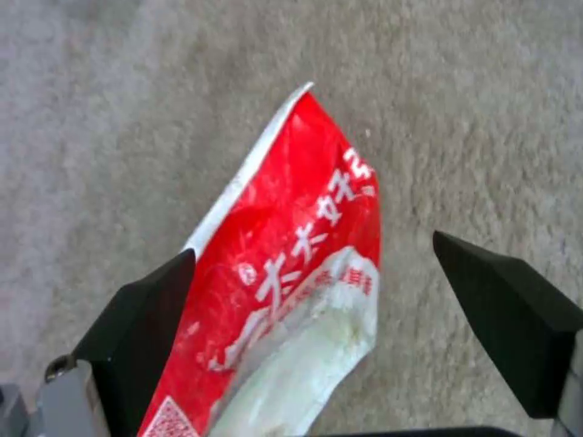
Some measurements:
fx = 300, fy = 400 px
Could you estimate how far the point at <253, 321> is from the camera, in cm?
14.9 cm
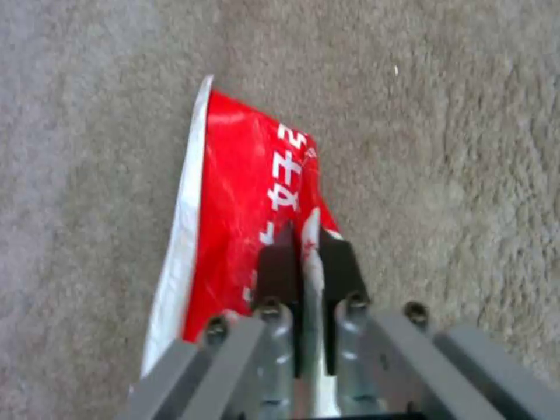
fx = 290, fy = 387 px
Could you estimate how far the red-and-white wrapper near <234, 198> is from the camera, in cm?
12.8 cm
